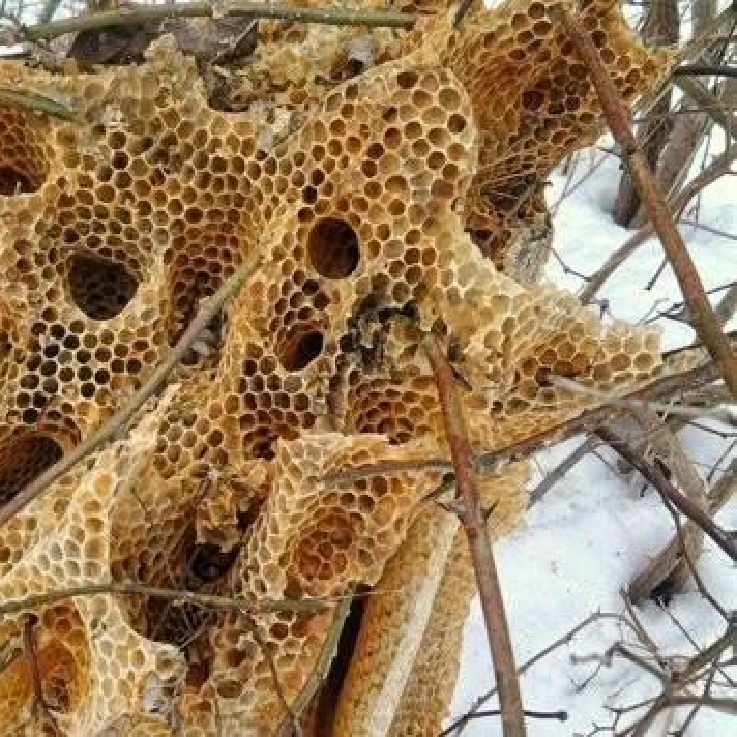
The photo places the thin twig located at (537, 437) at a depth of 43.2cm.
The distance from the thin twig located at (537, 437) to the dried leaf located at (183, 32) is 14.9cm.
Relative to the camera, the dried leaf located at (183, 32) sits at a depth of 47.8cm.
Seen from the camera, pixel (168, 508) lies at a depth of 45.4cm.
From pixel (168, 508) to pixel (266, 410) it is 3.6cm.
Relative to the camera, pixel (508, 417) sits at a depth of 45.9cm.
